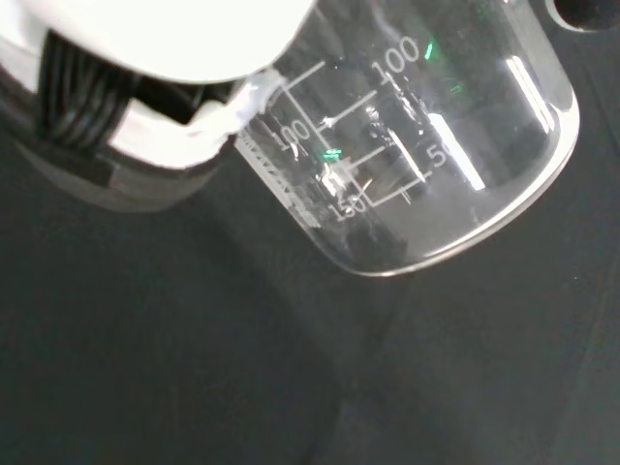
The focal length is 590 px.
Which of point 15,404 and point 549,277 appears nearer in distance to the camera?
point 15,404

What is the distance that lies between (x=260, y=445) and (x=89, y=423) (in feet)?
0.271

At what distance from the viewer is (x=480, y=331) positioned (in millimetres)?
403

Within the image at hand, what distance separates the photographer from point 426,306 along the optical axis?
1.203ft

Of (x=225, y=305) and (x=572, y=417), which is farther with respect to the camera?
(x=572, y=417)

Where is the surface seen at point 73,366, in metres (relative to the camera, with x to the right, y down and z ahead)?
(-0.089, 0.050, 0.222)

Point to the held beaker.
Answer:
[417, 144]

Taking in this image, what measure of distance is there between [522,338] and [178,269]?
0.288 meters

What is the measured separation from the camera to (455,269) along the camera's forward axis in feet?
1.278

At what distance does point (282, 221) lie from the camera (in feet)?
0.965

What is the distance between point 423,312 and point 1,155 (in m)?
0.247

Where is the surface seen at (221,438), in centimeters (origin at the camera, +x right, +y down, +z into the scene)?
(-4.0, 9.0, 26.2)

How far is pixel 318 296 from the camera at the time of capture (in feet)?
1.005

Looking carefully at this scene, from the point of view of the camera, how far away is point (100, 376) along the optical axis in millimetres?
229

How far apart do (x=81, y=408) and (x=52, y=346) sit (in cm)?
2.6

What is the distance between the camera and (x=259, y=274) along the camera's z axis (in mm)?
282

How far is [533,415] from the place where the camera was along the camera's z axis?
440mm

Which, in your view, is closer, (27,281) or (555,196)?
(27,281)
